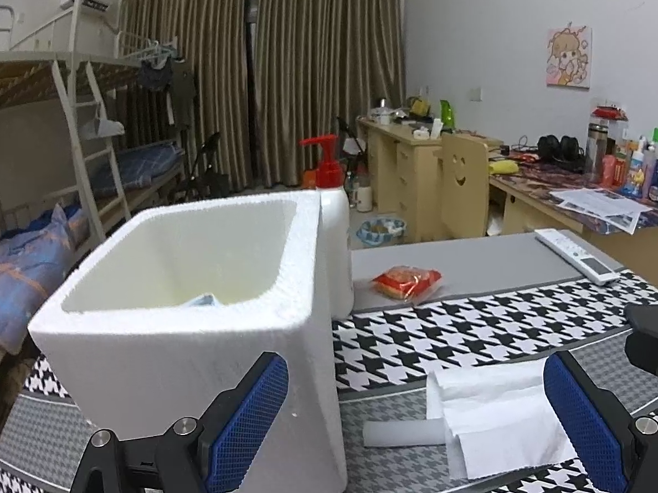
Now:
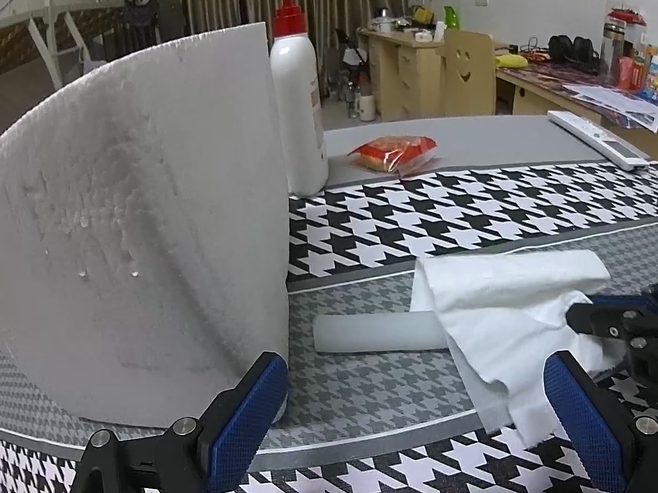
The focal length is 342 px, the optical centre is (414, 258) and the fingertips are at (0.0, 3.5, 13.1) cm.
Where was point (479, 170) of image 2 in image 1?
[476, 298]
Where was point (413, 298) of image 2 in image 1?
[428, 407]
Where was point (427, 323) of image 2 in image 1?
[440, 426]
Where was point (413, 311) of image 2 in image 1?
[430, 418]
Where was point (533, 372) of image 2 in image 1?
[519, 451]
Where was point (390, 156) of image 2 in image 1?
[404, 288]
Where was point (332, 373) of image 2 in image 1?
[376, 461]
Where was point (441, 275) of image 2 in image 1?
[447, 377]
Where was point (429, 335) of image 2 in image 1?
[442, 434]
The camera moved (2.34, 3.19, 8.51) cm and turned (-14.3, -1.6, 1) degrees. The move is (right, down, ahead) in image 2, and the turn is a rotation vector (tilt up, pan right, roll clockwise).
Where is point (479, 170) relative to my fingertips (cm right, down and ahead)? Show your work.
Same point in image 1: (476, 298)
Lens distortion: too large to triangulate
Depth by eye ≈ 33.5 cm
Right of the camera ≈ 6.6 cm
Down from the camera ≈ -8.9 cm
From the fingertips = (right, down, depth) - fingertips = (6.6, -8.9, 33.5) - (0.0, 3.5, 13.1) = (6.6, -12.4, 20.4) cm
If I closed now, would that point be between the fingertips? no
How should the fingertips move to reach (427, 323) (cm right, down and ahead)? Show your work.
Same point in image 1: (440, 426)
Lens distortion: too large to triangulate
Depth by eye ≈ 18.1 cm
Right of the camera = (x - centre x) · depth / focal length = (427 - 414) · 18.1 / 342 = 0.7 cm
Down from the camera = (y - centre y) · depth / focal length = (323 - 258) · 18.1 / 342 = 3.4 cm
From the fingertips = (right, down, depth) - fingertips = (0.7, 3.4, 18.1) - (0.0, 3.5, 13.1) = (0.7, -0.1, 5.0) cm
If I closed now, would that point be between the fingertips? no
